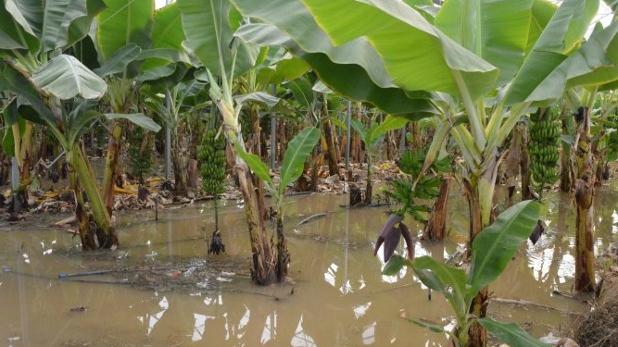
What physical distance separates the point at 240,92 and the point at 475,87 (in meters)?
3.96

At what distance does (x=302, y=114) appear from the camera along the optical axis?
8414 millimetres

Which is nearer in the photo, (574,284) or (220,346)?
(220,346)

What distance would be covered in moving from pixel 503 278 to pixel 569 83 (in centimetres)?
243

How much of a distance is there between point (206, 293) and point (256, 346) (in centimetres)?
94

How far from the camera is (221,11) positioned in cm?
384

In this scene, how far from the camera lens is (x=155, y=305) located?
11.9 ft

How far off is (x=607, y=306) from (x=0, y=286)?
436 centimetres

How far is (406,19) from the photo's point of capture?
5.65 ft

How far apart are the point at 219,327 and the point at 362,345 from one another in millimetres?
968

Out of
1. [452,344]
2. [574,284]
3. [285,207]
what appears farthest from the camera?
[285,207]

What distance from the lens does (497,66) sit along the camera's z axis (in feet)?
8.03

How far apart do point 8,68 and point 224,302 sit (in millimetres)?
2695

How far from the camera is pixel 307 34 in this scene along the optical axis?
2137 mm

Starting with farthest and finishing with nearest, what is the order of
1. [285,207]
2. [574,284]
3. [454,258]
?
1. [285,207]
2. [454,258]
3. [574,284]

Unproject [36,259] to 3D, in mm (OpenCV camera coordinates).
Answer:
(-2549, 806, 4713)

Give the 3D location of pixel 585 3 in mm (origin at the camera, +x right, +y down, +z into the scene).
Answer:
(1458, -900, 2622)

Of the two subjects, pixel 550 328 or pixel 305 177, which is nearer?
pixel 550 328

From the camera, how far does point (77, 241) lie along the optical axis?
17.6ft

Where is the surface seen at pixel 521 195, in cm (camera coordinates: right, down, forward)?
(346, 36, 813)

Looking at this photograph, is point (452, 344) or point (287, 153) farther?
point (287, 153)

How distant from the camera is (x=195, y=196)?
25.7 ft

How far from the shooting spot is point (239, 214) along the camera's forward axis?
694 cm
